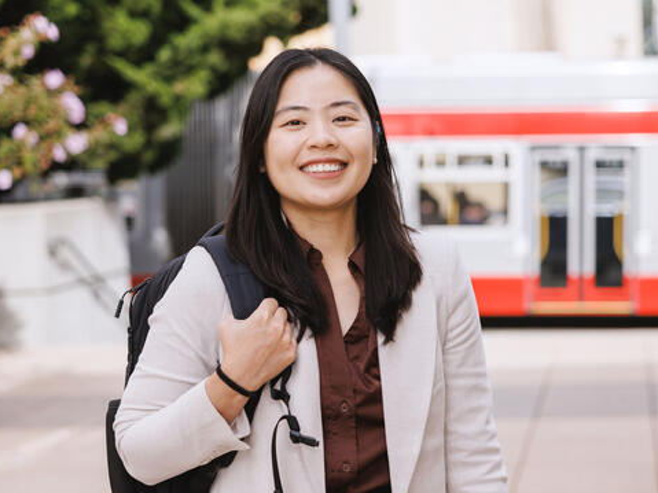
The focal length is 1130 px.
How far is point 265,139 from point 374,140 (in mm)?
215

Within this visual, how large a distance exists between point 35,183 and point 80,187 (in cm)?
235

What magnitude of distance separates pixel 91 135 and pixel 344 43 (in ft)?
9.61

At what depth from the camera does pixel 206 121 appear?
17.9m

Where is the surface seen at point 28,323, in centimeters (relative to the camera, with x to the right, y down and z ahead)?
(-291, 74, 1091)

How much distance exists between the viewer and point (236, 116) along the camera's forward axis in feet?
57.3

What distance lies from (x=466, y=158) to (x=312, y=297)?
11020 millimetres

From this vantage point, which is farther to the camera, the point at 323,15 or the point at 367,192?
the point at 323,15

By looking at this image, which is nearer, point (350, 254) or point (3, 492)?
point (350, 254)

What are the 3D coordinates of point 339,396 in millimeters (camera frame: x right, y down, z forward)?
(18, 244, 1843)

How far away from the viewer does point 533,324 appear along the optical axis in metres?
13.2

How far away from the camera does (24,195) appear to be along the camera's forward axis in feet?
47.8

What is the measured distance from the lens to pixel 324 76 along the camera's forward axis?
1.93 meters

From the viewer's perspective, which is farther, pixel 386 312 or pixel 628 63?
pixel 628 63

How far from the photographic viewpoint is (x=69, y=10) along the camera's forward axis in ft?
33.7

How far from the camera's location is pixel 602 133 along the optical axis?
41.1ft

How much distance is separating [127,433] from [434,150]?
11.1m

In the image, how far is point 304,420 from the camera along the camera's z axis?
1.80 meters

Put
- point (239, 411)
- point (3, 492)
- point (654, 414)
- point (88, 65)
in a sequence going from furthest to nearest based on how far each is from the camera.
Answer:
point (88, 65) > point (654, 414) > point (3, 492) > point (239, 411)

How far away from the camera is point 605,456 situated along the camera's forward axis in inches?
253

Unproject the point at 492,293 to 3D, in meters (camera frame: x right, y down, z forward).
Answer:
(1.82, 0.52, 12.57)

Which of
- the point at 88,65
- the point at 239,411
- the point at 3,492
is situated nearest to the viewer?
the point at 239,411

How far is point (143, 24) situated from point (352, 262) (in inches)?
369
